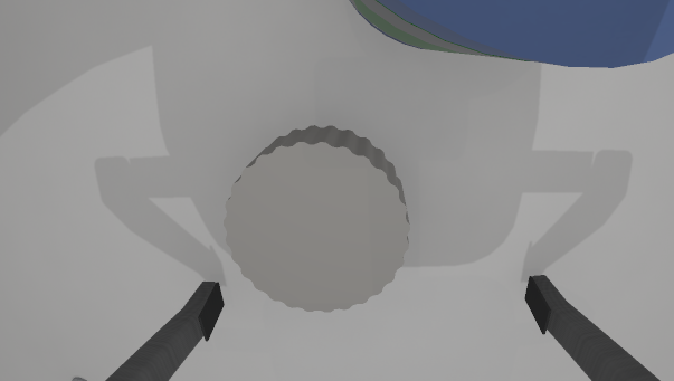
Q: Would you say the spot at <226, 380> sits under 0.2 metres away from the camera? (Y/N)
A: Y
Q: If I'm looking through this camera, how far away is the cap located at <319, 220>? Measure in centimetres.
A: about 11.4 centimetres
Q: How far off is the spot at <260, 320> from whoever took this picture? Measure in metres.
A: about 0.155 metres
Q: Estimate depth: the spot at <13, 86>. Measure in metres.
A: about 0.130 metres
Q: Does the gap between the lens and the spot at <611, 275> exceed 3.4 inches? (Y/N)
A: Y
